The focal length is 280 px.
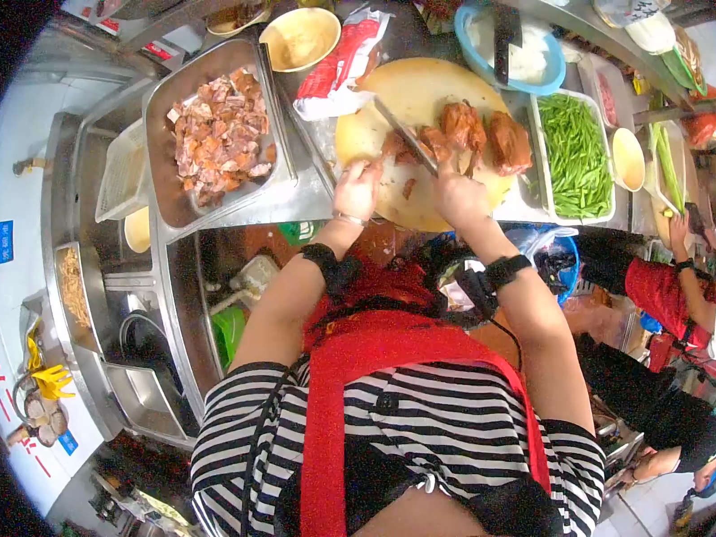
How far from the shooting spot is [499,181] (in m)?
0.510

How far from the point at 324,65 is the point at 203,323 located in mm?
780

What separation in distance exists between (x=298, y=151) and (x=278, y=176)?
187 mm

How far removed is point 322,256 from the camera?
392mm

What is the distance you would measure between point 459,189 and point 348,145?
0.226 metres

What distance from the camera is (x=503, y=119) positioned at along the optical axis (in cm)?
40.3

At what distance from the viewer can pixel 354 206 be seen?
43.0 centimetres

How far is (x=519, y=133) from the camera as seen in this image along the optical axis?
0.403m

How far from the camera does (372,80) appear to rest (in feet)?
1.433

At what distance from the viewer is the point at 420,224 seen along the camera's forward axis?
0.497 meters

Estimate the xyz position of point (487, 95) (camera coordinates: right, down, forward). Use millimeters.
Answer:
(250, -354, 429)

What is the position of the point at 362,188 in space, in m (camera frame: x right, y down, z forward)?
(0.006, -0.126, 0.424)

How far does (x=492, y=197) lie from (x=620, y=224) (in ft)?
1.460

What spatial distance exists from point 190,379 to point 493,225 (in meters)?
0.736

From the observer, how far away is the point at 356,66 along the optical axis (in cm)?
37.5

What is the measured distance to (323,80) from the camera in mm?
419

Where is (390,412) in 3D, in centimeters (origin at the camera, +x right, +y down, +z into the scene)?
(2.2, 10.8, 18.6)
